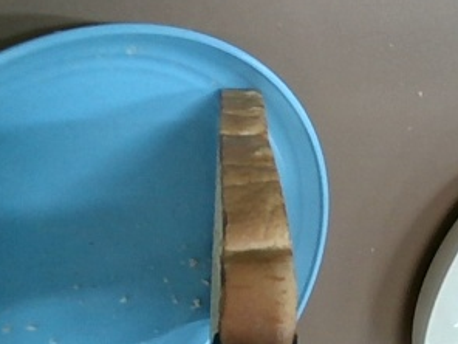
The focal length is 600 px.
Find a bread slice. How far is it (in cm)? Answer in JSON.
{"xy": [252, 302], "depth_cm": 13.5}
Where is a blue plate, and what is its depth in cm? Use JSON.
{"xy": [2, 268], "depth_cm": 21.4}
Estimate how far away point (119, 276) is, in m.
0.246
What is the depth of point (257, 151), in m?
0.178
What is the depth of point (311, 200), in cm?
28.7
